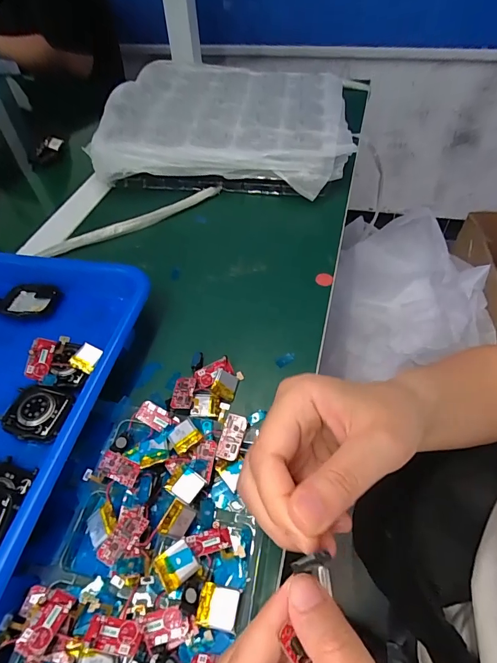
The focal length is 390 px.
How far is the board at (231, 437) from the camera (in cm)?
25.8
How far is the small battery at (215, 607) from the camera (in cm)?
20.3
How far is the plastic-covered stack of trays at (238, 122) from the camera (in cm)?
49.3
